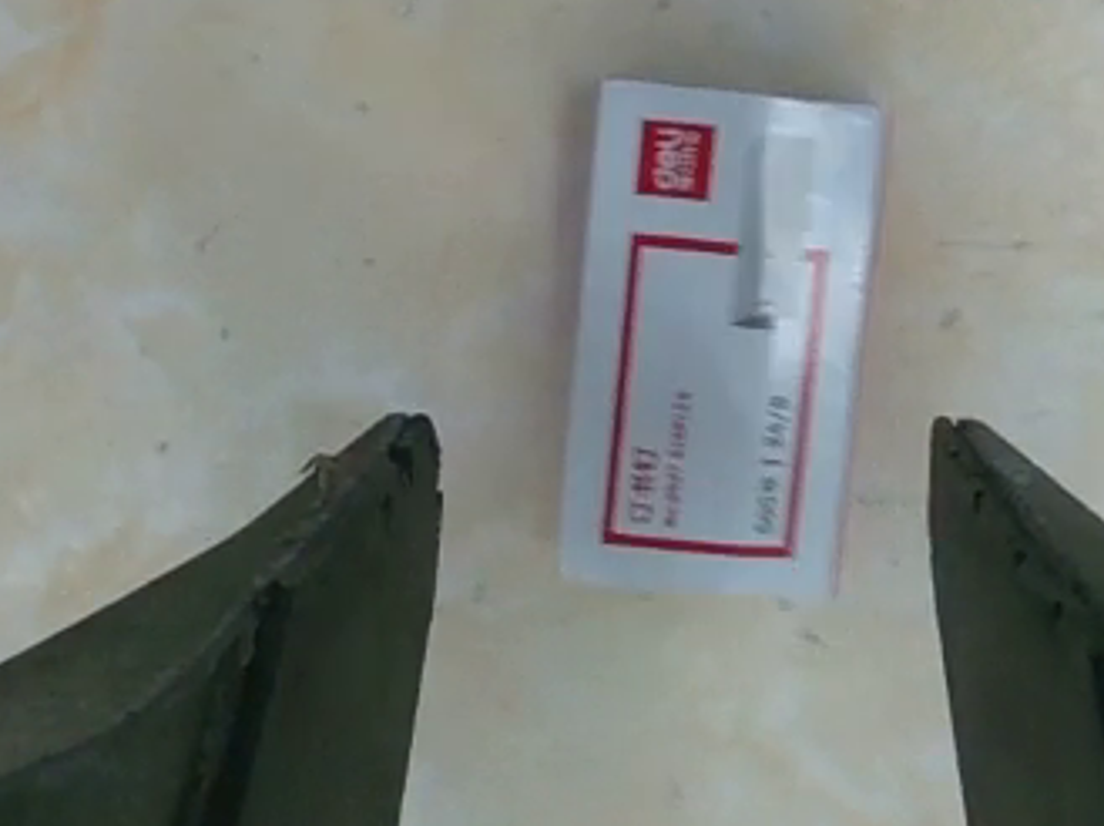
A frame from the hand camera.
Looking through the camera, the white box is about 193 millimetres away.
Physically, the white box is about 68 millimetres in length.
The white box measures 38 millimetres across.
